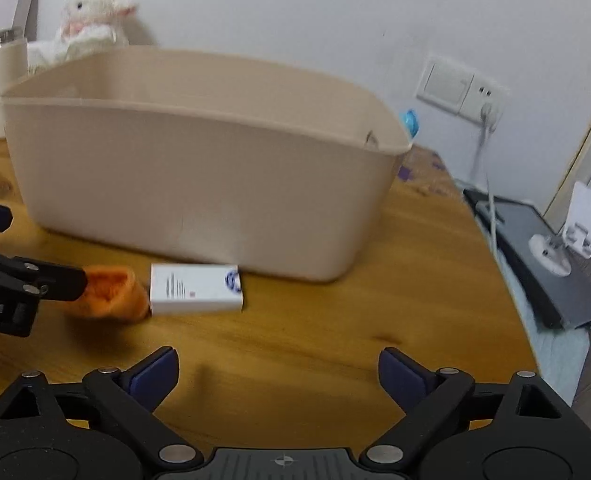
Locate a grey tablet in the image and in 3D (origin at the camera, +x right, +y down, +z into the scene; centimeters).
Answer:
(523,236), at (39.1, -1.4, 51.1)

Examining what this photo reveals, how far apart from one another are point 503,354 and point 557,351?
0.295 metres

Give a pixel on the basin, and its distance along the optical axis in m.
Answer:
(201, 174), 0.188 m

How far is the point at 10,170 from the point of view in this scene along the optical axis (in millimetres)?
291

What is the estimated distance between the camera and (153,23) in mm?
509

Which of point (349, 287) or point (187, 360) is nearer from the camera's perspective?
point (187, 360)

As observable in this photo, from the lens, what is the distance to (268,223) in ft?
0.695

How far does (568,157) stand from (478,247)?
18.33 inches

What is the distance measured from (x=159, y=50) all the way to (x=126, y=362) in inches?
12.09

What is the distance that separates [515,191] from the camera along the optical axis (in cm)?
64.2

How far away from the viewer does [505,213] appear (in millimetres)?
556

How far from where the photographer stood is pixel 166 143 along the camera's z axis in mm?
174

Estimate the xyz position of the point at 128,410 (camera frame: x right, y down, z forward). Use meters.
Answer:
(-0.038, 0.038, 0.066)

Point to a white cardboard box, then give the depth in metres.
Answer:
(194, 288), 0.212 metres

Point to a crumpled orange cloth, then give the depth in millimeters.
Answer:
(111, 293), 183 millimeters

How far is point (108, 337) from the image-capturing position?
0.183 meters

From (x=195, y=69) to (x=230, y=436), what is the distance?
0.335 m

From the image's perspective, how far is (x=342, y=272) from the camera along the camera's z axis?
0.257 metres

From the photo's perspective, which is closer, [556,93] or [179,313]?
[179,313]

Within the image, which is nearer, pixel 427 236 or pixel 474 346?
pixel 474 346

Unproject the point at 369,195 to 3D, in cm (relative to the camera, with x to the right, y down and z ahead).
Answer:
(4.4, -2.7, 20.3)
